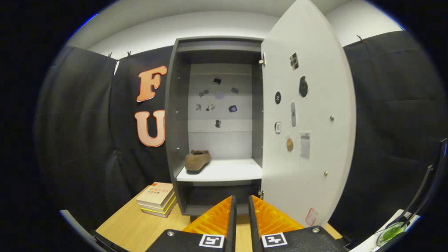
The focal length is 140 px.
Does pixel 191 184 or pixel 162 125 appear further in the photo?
pixel 162 125

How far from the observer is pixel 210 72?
31.43 inches

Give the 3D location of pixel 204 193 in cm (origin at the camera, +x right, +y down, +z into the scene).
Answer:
(-11.2, 39.5, 65.9)

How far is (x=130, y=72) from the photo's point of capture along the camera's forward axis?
97.4 centimetres

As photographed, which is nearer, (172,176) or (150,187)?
(172,176)

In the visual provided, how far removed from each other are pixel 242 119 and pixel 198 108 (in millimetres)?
256

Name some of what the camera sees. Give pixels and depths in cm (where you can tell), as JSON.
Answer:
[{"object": "wooden table", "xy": [135, 231]}, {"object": "white shelf", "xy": [227, 170], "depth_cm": 55.8}, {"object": "back panel", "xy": [221, 105], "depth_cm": 80.0}, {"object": "shoe cabinet", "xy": [173, 118], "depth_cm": 50.8}, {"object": "door", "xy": [306, 118]}]

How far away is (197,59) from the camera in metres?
0.617

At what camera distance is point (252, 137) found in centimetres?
77.7

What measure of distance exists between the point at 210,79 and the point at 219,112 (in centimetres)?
23.6

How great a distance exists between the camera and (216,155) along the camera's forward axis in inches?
31.04

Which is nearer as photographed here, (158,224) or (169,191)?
(158,224)

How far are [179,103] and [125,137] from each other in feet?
2.369

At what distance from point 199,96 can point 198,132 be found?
9.03 inches

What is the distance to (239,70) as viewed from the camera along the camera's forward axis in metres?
0.804

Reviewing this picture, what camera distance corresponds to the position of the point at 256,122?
0.707 metres

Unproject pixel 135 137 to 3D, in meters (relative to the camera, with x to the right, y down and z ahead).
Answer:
(-0.682, 0.085, 0.957)

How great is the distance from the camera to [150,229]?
41.3 cm
